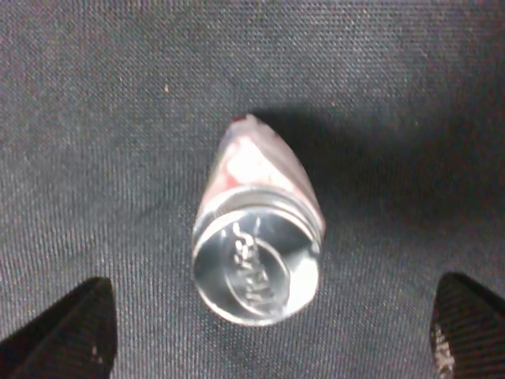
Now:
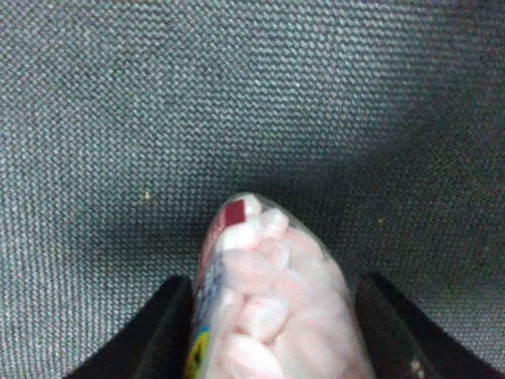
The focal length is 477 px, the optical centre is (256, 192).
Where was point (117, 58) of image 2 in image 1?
out of view
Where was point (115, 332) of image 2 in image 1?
[147, 205]
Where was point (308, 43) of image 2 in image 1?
out of view
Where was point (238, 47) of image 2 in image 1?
out of view
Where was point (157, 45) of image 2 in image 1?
out of view
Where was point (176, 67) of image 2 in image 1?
out of view
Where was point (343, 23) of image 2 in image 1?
out of view
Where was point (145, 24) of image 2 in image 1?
out of view
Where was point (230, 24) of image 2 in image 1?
out of view
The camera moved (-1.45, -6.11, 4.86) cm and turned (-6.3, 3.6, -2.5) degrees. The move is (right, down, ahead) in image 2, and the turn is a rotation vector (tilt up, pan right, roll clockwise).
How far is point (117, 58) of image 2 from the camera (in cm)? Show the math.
Match in image 1: out of view, so can't triangulate
Depth ≈ 11.4 cm
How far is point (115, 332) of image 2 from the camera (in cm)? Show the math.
Match in image 1: (147, 205)
Lens distortion: small
Corrected for the turn = (147, 205) rotated by (6.3, -3.6, 2.5) degrees = (115, 147)
Disparity in y = 147 - 332 = -185 px
Pixels from centre = 147 - 192 = -45 px
Depth = (focal length * move down - pixels from centre * move ahead) / disparity = (477 * (-6.11) - (-45) * 4.86) / (-185) = (-2914.47 - (-218.7)) / (-185) = -2695.77 / (-185) = 14.6 cm
